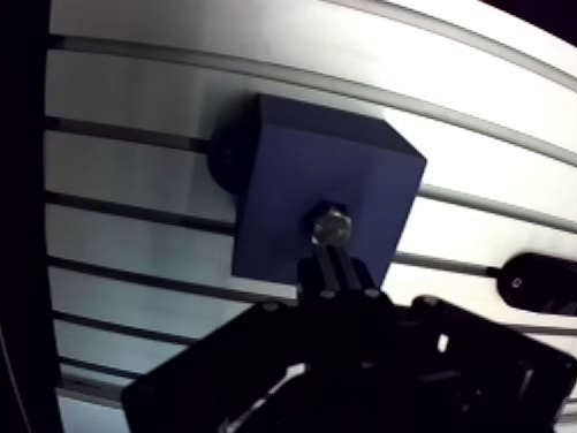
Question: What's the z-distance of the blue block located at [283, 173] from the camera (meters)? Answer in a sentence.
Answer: The camera sees the blue block located at [283, 173] at a depth of 0.186m.

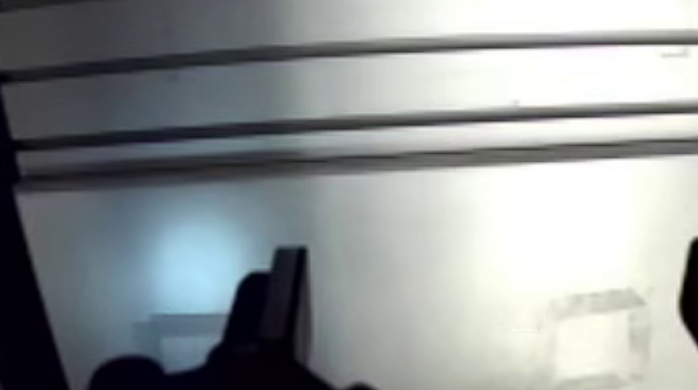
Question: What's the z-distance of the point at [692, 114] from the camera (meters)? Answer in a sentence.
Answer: The camera sees the point at [692, 114] at a depth of 0.510m.

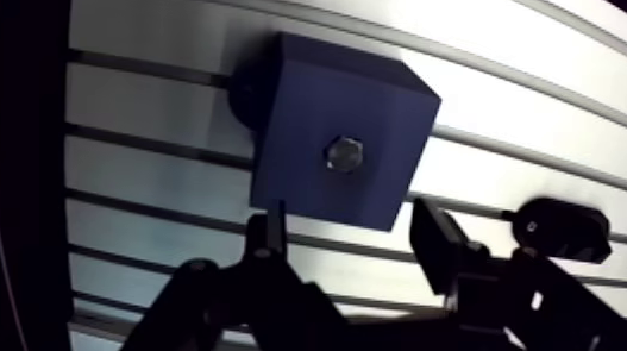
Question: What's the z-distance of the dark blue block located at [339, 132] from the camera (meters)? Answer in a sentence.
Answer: The camera sees the dark blue block located at [339, 132] at a depth of 0.205m.

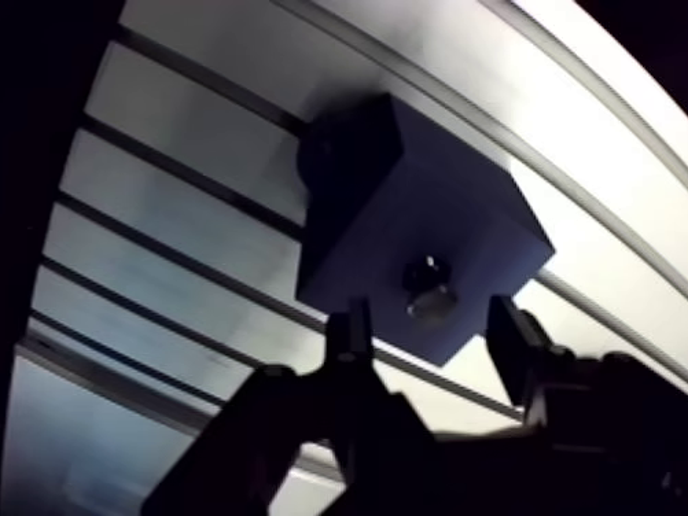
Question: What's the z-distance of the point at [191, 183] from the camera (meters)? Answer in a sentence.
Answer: The camera sees the point at [191, 183] at a depth of 0.258m.

